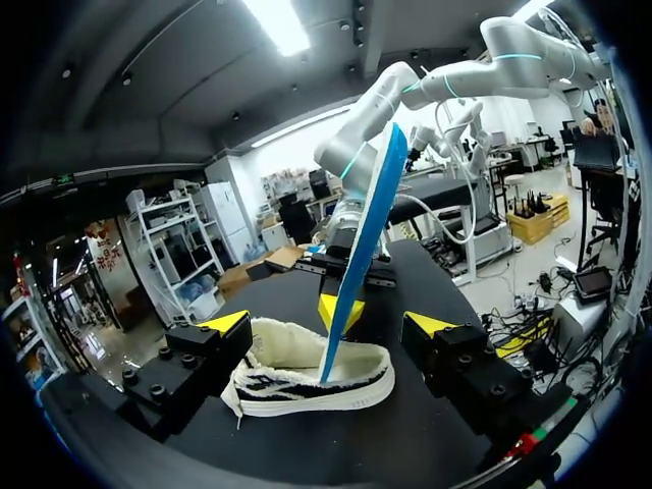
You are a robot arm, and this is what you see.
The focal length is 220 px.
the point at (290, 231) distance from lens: 3.7 meters
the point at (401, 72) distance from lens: 0.4 meters
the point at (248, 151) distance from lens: 4.7 meters
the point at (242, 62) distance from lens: 2.2 meters
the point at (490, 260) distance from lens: 1.4 meters
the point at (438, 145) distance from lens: 1.1 meters
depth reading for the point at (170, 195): 2.8 meters
